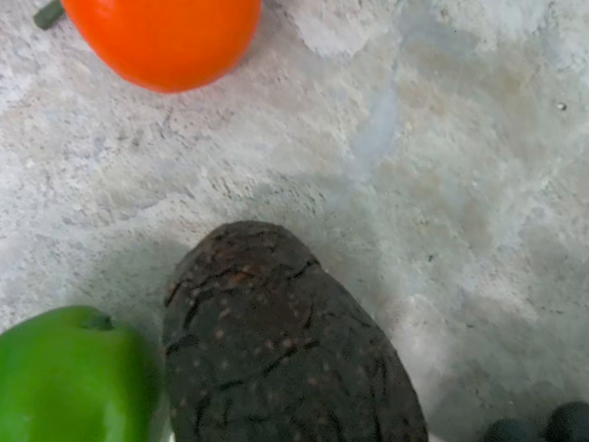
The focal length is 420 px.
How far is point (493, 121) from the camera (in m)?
0.13
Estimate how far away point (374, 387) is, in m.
0.08
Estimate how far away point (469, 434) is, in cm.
13.9
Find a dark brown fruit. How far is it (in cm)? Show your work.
Location: (300, 430)
Edge pixels: (174, 430), (402, 367)
Apparent span = √((402 - 174)² + (430 - 367)²) = 237 px
Real span ≈ 4.8 cm
Depth = focal length × real span / apparent span = 420 × 4.8 / 237 = 8.5 cm
